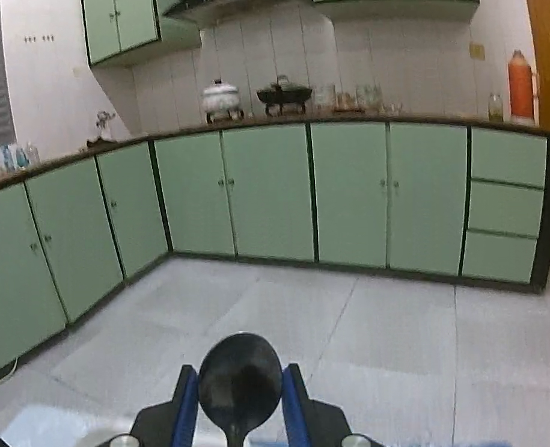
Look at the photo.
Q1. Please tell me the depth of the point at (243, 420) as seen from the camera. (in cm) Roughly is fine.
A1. roughly 11 centimetres

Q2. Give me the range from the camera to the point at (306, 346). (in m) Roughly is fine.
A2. roughly 1.31 metres

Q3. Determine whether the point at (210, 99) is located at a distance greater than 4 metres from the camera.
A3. no

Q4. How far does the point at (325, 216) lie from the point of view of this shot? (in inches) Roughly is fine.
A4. roughly 70 inches

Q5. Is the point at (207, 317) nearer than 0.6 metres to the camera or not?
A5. no

